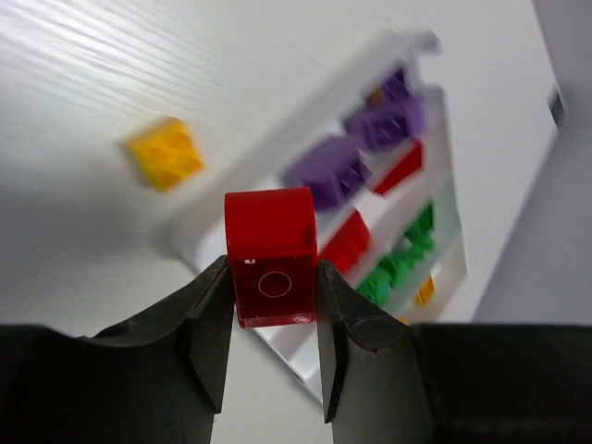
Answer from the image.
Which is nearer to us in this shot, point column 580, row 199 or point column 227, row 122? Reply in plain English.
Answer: Point column 227, row 122, by the look of it.
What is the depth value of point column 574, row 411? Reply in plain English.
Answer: 29 millimeters, roughly.
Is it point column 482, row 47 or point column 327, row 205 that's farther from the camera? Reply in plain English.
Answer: Point column 482, row 47, I'd say.
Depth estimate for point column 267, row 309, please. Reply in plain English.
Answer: That's 144 millimeters.
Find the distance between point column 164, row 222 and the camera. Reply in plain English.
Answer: Its depth is about 233 millimeters.
